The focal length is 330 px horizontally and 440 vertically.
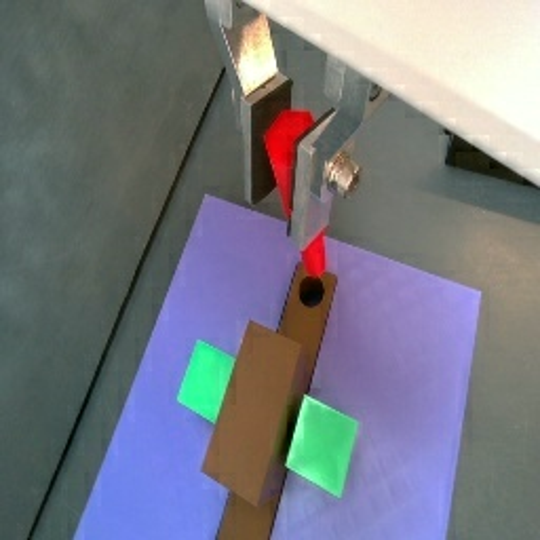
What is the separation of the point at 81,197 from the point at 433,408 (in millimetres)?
332

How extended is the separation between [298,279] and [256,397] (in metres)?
0.103

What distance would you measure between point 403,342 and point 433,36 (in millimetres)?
195

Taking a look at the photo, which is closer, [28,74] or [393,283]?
[393,283]

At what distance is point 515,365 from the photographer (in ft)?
0.860

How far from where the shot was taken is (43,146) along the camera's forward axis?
0.996 ft

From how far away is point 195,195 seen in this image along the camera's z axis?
0.373m

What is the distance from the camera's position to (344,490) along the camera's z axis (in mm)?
213

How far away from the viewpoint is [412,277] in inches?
9.66

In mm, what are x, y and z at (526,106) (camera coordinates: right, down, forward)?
(45, -21, 56)

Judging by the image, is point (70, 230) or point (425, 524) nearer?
point (425, 524)

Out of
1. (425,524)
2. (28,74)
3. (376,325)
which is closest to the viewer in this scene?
(425,524)

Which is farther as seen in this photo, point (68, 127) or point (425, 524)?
point (68, 127)

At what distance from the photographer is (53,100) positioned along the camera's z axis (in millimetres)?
309

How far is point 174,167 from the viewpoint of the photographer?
37.6cm

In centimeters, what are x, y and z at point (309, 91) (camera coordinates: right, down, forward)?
(5.3, -15.9, 38.7)

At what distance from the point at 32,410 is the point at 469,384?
376 mm

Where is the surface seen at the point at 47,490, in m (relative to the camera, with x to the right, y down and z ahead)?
(-0.199, 0.151, 0.301)

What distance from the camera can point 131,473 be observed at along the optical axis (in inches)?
9.49

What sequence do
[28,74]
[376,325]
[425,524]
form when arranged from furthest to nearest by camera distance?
[28,74], [376,325], [425,524]

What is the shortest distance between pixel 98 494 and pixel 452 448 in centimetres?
24.8

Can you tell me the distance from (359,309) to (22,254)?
0.963 feet

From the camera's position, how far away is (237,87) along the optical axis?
134 millimetres
